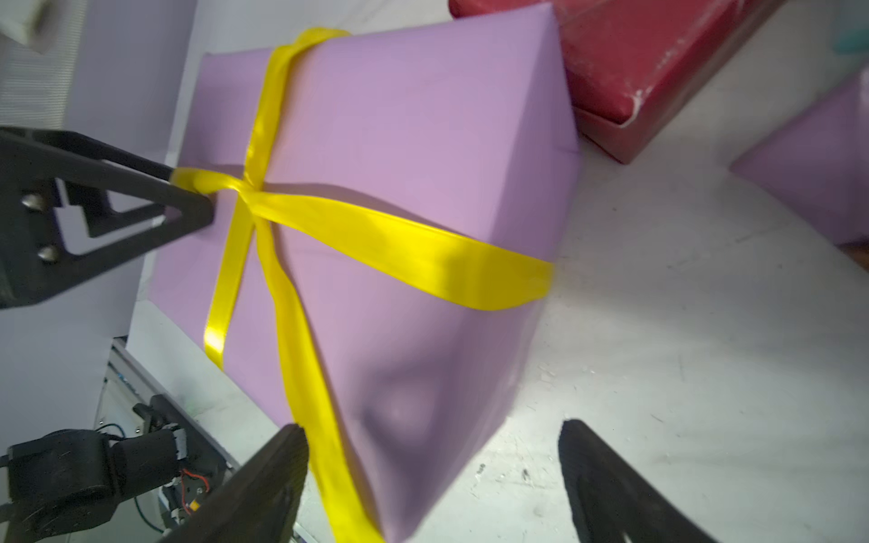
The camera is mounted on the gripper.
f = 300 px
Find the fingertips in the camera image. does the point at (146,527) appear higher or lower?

Lower

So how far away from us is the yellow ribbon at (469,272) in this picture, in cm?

Roughly 9.5 centimetres

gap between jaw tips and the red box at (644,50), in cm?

Roughly 16.8 centimetres

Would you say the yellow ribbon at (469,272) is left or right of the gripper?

Right

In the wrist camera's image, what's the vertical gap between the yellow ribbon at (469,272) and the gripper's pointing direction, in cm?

Up by 4.4 centimetres

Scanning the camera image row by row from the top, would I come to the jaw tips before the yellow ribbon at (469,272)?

No

